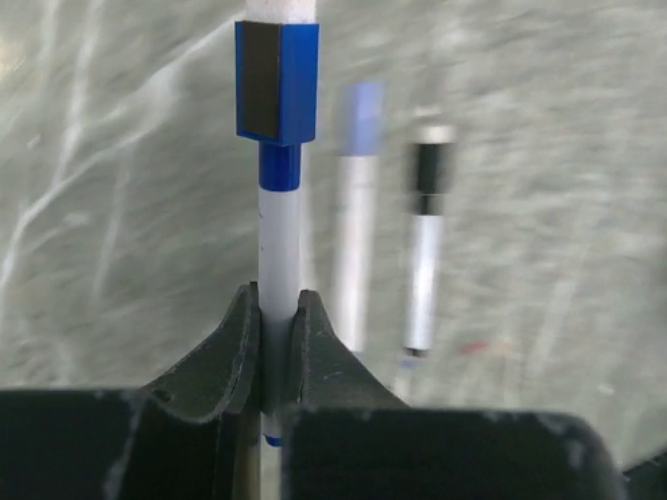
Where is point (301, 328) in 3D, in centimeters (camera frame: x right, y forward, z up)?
(-0.7, 11.0, -1.6)

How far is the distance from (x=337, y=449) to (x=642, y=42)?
1.197ft

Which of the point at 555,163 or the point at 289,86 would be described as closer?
the point at 289,86

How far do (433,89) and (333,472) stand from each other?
0.24 meters

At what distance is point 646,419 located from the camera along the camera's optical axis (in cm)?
40.5

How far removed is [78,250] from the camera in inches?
7.17

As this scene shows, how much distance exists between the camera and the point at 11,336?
17.7 cm

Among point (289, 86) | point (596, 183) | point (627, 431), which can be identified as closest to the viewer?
point (289, 86)

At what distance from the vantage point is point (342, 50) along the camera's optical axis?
8.62 inches

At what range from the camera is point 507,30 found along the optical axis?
26.2cm

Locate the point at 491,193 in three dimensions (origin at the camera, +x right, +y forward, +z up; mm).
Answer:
(82, 278, 30)

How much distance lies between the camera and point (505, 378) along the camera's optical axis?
31.4 centimetres

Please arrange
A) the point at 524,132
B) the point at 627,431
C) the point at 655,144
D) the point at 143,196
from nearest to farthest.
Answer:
1. the point at 143,196
2. the point at 524,132
3. the point at 655,144
4. the point at 627,431

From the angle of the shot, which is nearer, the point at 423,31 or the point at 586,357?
the point at 423,31

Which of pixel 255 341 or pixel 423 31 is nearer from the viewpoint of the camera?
pixel 255 341

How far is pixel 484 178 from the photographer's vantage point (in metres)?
0.27

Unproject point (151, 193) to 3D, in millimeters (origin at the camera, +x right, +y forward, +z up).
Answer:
(-67, 191, 21)

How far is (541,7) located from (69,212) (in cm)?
24.5

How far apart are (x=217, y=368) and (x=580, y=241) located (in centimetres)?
29.0

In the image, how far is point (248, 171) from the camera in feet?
0.69

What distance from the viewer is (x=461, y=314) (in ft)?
0.93

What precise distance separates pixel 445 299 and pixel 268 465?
23.6cm

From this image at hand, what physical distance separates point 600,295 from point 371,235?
0.611 feet
